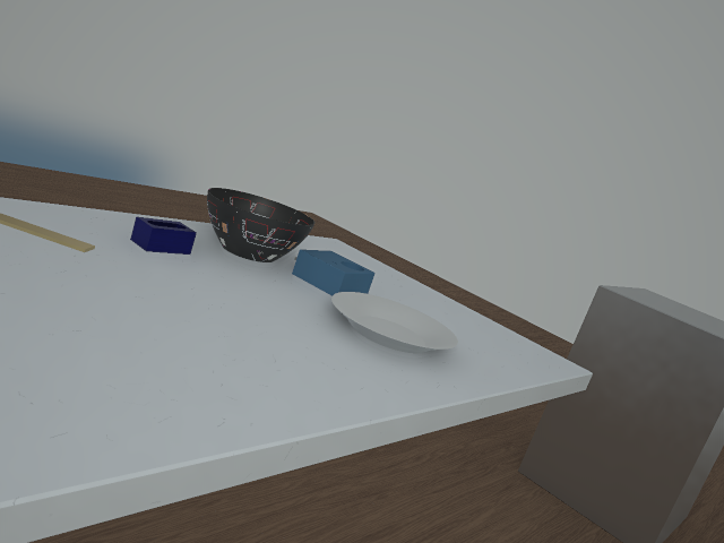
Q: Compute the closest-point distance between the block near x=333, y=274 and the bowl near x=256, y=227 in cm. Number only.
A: 1.2
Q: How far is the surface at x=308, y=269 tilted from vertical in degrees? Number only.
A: 0
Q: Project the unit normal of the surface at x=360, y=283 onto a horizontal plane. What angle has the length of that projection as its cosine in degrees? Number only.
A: 0
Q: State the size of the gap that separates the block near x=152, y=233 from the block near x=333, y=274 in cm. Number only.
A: 14.5
